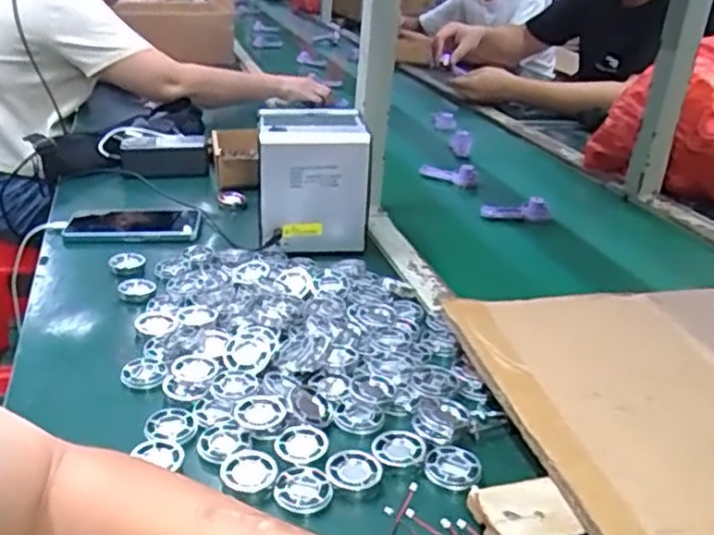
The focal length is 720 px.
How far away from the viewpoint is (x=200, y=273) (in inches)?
29.67

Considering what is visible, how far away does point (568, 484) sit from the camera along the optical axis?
0.495 m

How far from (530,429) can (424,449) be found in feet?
0.255

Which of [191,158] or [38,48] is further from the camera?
[38,48]

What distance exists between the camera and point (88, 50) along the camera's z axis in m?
1.263

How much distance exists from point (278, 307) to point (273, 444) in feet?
0.559

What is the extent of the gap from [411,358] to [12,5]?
1124mm

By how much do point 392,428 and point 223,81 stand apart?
99.1 cm

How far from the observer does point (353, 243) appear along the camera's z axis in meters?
0.840

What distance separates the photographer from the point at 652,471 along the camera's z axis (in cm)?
50.9

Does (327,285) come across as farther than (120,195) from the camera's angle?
No

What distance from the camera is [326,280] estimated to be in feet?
2.450

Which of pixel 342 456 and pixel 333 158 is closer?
pixel 342 456

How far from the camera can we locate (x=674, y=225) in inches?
42.20

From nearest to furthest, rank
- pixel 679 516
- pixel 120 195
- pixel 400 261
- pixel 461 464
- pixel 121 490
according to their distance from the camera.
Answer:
pixel 121 490 < pixel 679 516 < pixel 461 464 < pixel 400 261 < pixel 120 195

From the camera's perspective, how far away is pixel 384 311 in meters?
0.700

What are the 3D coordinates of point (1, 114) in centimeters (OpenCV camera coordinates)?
(-69.8, -30.2, 135.2)

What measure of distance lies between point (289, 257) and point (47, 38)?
79.2 centimetres

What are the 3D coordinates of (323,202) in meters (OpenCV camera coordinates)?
(-0.040, -0.074, 0.826)

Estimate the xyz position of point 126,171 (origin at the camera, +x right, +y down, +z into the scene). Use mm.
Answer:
(-343, -143, 1042)

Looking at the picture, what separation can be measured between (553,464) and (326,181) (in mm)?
417

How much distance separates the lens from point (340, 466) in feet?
1.703

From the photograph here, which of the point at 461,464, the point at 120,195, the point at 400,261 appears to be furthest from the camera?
the point at 120,195
